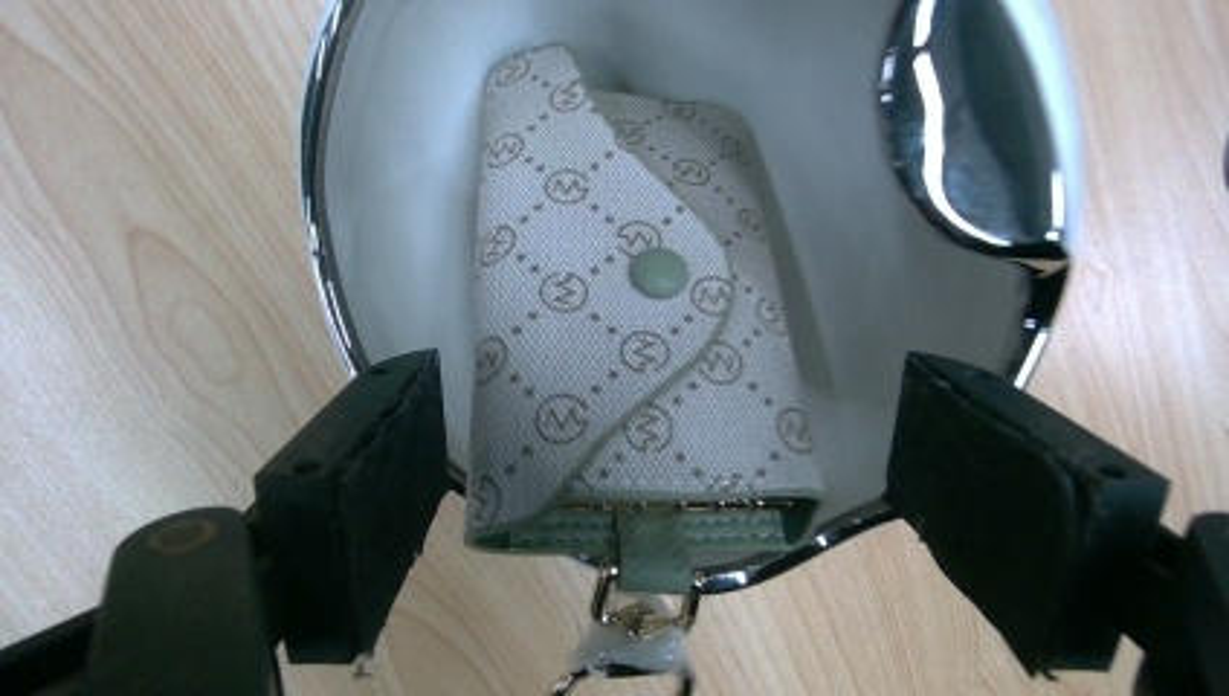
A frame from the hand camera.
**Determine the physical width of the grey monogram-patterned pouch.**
5.8 cm

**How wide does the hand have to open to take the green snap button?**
1.1 cm

